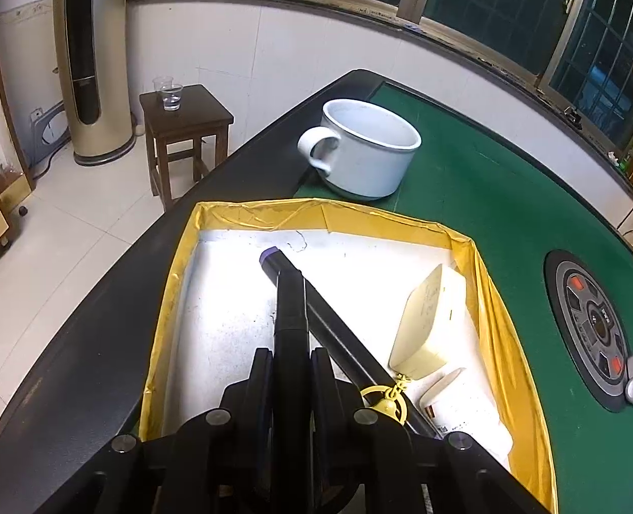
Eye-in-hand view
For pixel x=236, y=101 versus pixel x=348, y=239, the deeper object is pixel x=236, y=101.
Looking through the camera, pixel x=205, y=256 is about 162 millimetres away.
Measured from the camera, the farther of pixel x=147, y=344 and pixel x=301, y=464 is pixel x=147, y=344.
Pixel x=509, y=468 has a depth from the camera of 122 millimetres.
